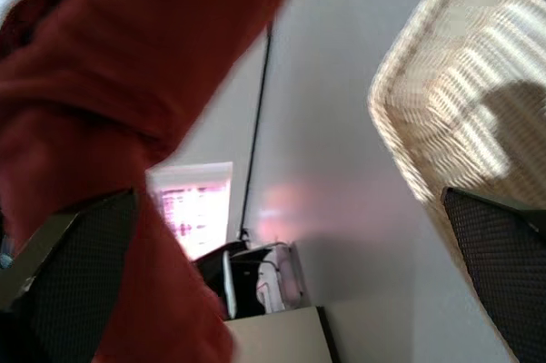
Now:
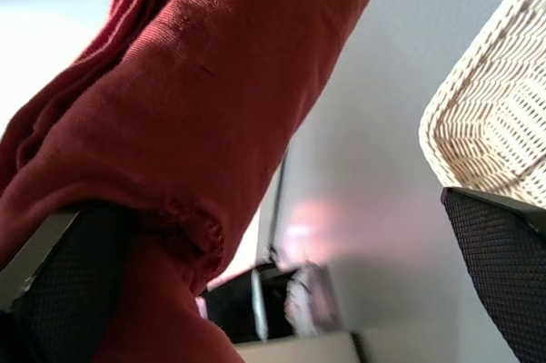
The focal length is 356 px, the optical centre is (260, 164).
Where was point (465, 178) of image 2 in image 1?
[410, 143]
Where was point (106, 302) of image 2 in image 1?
on the gripper
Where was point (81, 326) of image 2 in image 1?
on the gripper
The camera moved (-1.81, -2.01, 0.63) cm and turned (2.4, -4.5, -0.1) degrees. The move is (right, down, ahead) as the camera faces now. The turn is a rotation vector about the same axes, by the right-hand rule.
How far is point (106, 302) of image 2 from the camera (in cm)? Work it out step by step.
Match in image 1: it moves with the camera, so can't triangulate
Depth ~ 8.4 cm
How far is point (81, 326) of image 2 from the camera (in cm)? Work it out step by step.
Match in image 1: it moves with the camera, so can't triangulate
Depth ~ 7.3 cm
